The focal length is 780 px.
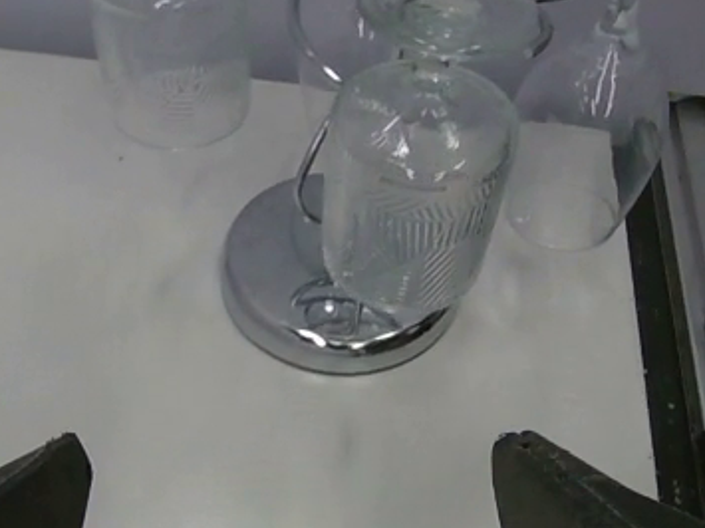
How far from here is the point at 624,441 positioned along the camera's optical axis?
0.427 meters

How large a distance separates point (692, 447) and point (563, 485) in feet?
1.192

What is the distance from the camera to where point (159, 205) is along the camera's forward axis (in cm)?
51.4

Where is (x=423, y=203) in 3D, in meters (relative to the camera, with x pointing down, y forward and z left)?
(-0.020, 0.272, -0.024)

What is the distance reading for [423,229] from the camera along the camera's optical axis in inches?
11.02

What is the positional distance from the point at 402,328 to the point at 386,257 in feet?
0.512

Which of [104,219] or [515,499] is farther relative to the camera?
[104,219]

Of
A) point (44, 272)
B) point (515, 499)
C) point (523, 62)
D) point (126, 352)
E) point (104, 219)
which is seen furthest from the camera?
point (104, 219)

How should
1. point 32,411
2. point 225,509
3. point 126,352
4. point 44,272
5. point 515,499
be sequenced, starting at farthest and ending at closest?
point 44,272
point 126,352
point 32,411
point 225,509
point 515,499

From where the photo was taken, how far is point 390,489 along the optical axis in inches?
15.54

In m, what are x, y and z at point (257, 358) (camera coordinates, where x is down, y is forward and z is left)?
(0.054, 0.442, 0.055)

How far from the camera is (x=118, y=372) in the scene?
1.401 feet

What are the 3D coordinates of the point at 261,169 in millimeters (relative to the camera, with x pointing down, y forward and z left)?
(-64, 544, 64)

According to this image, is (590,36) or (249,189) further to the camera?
(249,189)

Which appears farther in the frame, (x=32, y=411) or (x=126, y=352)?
(x=126, y=352)

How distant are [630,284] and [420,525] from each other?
21.9cm

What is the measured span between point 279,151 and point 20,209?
178 millimetres

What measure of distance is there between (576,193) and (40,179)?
1.126ft

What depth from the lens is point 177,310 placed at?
0.459 metres

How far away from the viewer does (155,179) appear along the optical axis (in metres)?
0.529

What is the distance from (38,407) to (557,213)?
0.978ft

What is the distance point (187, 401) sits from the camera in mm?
418

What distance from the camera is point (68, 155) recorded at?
538 millimetres
